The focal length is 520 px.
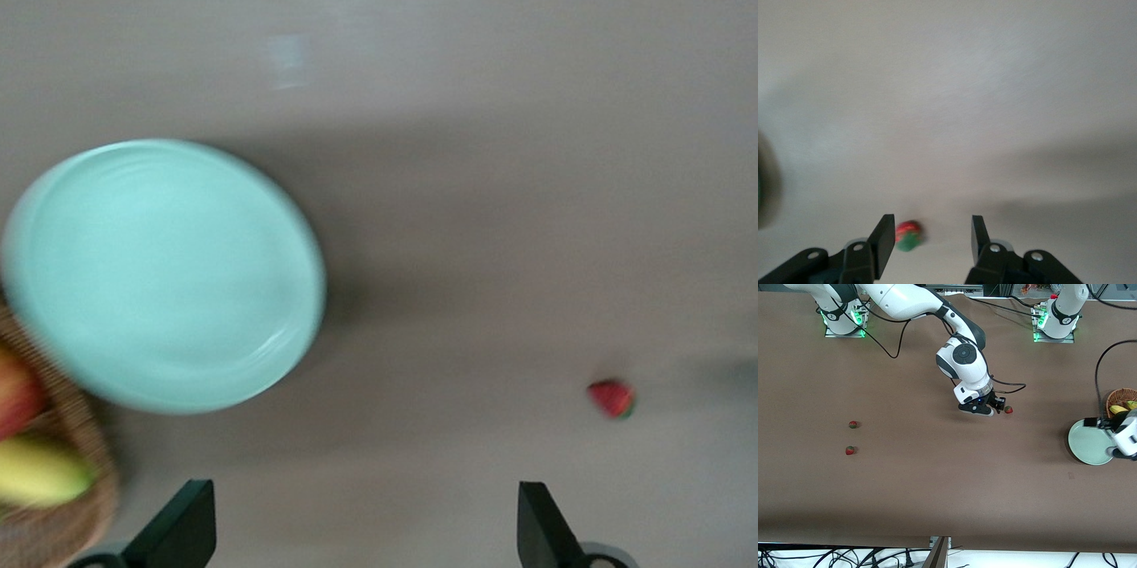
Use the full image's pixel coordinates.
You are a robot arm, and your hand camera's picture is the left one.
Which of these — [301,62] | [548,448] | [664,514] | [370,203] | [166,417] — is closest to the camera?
[301,62]

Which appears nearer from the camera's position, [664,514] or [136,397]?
[136,397]

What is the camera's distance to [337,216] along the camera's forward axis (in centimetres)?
36.6

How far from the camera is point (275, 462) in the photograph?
1.473 feet

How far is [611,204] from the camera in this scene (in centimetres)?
37.3

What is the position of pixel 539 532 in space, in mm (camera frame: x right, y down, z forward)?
(39, 60, 121)

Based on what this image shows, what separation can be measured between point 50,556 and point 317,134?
0.422 m

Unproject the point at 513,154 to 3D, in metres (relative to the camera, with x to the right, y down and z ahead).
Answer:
(0.094, -0.090, 0.356)

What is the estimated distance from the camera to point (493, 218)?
0.373 meters

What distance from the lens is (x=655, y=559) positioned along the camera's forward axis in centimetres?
53.2

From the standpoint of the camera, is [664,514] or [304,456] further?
[664,514]

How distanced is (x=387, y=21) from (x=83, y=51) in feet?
0.604

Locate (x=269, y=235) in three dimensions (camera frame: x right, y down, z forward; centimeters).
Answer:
(-7.5, -3.3, 36.0)

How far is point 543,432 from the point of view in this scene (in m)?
0.454

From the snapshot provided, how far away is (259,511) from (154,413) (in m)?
0.136

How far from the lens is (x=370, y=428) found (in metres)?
0.440

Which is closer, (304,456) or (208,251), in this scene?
(208,251)

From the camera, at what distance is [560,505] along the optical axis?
1.610 ft

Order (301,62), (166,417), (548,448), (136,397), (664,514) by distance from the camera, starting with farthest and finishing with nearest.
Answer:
(664,514) > (548,448) > (166,417) > (136,397) > (301,62)

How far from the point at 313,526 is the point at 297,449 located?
0.094 m

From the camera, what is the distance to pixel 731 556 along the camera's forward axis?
538mm

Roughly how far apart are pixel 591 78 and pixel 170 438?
0.425m

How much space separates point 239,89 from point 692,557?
2.092ft
